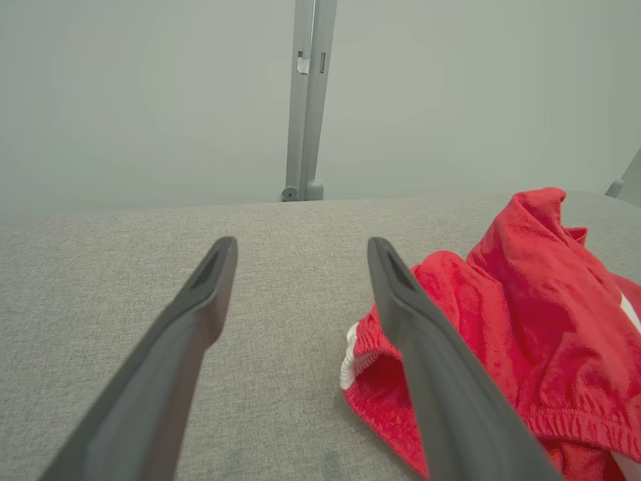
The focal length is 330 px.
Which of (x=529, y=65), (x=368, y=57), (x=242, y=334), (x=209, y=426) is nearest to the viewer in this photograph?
(x=209, y=426)

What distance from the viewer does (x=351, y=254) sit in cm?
31.0

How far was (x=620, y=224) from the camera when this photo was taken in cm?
45.1

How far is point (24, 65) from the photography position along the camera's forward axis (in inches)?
17.58

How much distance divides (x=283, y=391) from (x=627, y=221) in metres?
0.53

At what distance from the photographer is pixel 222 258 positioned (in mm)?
92

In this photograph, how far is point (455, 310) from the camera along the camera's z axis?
0.21m

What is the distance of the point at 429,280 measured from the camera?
0.23 meters

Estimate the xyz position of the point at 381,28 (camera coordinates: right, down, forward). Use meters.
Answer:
(0.111, -0.384, 0.583)

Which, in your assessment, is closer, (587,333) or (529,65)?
(587,333)

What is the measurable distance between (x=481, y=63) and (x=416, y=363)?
77.6cm

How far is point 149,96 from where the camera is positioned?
526 millimetres

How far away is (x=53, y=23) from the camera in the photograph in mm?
430

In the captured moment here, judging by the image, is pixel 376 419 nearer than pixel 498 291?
Yes

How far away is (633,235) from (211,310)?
21.51 inches

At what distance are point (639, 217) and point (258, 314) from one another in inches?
22.35

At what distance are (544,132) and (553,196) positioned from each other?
721 millimetres

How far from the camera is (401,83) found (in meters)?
0.65

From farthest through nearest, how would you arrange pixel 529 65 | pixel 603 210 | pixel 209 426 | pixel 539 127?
1. pixel 539 127
2. pixel 529 65
3. pixel 603 210
4. pixel 209 426

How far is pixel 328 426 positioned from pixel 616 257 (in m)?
0.38

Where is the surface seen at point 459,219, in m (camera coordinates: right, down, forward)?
(0.166, -0.026, 0.403)

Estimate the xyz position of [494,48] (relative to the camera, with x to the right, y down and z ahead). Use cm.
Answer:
(35.0, -38.7, 66.3)

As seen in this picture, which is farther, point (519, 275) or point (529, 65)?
point (529, 65)
